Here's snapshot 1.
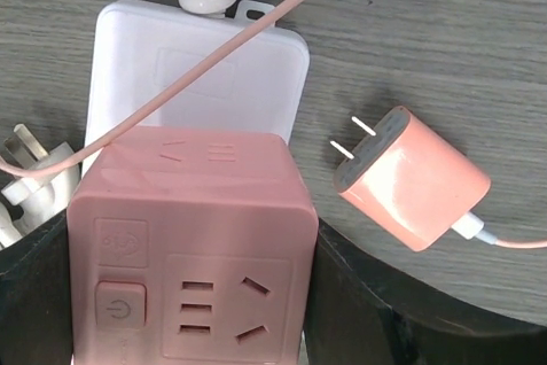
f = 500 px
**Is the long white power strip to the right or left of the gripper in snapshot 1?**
left

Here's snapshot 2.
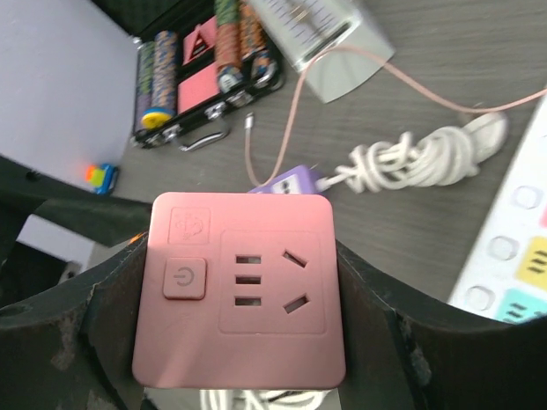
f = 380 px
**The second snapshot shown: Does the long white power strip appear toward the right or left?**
right

